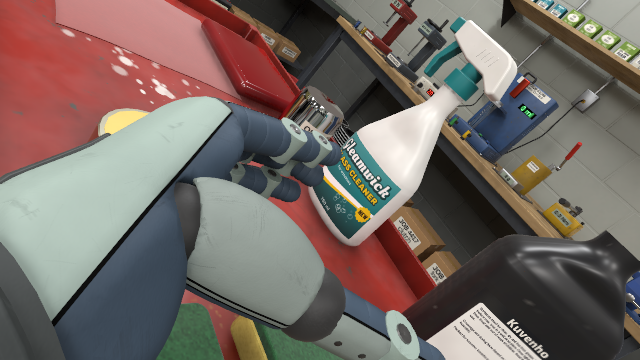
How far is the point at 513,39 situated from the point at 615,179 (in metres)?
1.045

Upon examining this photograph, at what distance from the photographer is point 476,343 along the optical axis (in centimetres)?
31.6

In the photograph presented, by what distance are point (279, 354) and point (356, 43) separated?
2402 millimetres

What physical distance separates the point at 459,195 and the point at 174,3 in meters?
2.226

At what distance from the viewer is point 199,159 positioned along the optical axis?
91mm

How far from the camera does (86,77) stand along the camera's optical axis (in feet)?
1.210

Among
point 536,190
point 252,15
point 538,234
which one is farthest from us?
point 252,15

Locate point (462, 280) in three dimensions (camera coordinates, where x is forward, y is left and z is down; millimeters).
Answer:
(325, -118, 83)

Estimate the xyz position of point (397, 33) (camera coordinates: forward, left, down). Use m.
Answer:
(2.614, -0.515, -0.974)

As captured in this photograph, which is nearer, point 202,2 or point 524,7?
point 202,2

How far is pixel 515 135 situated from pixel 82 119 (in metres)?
2.089

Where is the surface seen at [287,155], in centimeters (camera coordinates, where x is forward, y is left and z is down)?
(15.3, 1.3, -1.0)

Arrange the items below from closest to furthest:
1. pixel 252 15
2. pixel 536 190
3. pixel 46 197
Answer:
1. pixel 46 197
2. pixel 536 190
3. pixel 252 15

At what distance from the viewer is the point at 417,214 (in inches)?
86.16

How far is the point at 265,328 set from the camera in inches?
9.87

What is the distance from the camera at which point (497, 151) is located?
2.069m

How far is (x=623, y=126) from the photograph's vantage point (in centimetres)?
205.1

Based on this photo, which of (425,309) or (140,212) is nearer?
(140,212)

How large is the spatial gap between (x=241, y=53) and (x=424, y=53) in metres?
2.025

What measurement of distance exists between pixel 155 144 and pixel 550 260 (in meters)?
0.302

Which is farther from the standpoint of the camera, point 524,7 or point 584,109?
point 524,7

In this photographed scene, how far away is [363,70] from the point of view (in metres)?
3.235

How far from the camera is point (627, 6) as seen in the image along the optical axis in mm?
2131
